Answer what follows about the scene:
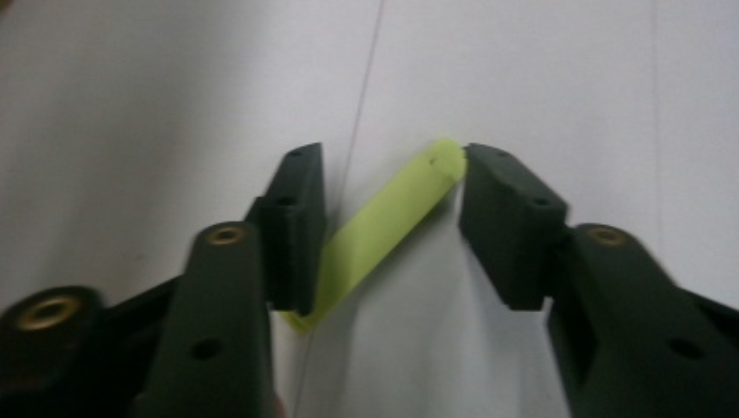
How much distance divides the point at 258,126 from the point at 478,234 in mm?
72

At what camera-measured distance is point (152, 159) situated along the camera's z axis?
11.1 cm

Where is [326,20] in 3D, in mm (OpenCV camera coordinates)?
(-14, -63, 126)

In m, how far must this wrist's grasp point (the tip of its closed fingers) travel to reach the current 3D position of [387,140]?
0.017

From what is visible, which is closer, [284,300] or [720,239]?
[284,300]

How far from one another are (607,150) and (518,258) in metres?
0.066

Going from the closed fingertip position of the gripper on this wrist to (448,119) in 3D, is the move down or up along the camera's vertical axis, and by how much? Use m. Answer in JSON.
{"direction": "up", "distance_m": 0.023}

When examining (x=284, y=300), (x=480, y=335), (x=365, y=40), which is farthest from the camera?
(x=365, y=40)

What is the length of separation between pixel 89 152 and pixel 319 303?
0.085 meters

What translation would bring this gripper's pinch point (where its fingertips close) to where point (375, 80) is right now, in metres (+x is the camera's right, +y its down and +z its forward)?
(-0.003, -0.036, 0.012)

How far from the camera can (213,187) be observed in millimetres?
109

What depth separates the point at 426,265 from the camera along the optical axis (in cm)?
10.4

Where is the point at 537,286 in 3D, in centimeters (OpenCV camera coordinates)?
(3.4, 1.6, 7.7)

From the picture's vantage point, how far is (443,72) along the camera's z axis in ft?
0.398

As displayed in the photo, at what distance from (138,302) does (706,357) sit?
84mm

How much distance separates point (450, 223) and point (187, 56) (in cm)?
9.8

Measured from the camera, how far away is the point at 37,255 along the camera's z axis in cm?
10.2

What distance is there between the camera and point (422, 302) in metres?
0.101

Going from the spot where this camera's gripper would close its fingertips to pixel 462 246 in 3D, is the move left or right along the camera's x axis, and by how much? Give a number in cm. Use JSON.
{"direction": "right", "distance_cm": 2.1}

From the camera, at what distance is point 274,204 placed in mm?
74

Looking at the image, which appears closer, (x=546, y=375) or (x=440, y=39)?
(x=546, y=375)

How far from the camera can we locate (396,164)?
0.112 meters

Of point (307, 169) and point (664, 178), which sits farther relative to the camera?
point (664, 178)

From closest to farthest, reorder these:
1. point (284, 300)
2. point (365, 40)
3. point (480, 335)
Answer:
point (284, 300), point (480, 335), point (365, 40)

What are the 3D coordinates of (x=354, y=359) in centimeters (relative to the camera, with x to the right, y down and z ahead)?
(-0.4, 3.9, 9.7)

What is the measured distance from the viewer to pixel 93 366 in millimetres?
53

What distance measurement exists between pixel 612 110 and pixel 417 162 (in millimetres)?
71
